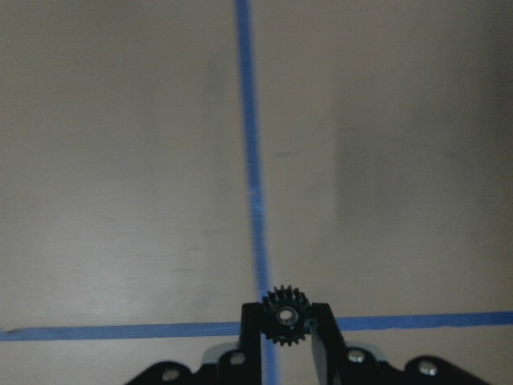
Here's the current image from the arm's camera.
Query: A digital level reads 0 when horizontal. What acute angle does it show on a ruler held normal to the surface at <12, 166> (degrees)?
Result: 90
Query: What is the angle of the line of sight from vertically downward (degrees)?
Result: 6
